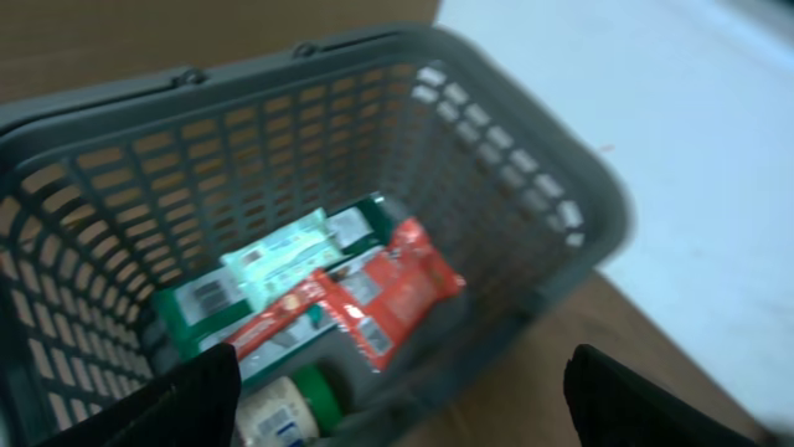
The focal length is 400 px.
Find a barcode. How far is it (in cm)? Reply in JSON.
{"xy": [374, 334], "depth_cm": 45.5}
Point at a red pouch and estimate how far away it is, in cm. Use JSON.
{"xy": [379, 302], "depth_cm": 47.1}
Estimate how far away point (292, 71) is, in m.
0.348
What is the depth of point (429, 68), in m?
0.421
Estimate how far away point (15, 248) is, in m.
0.272
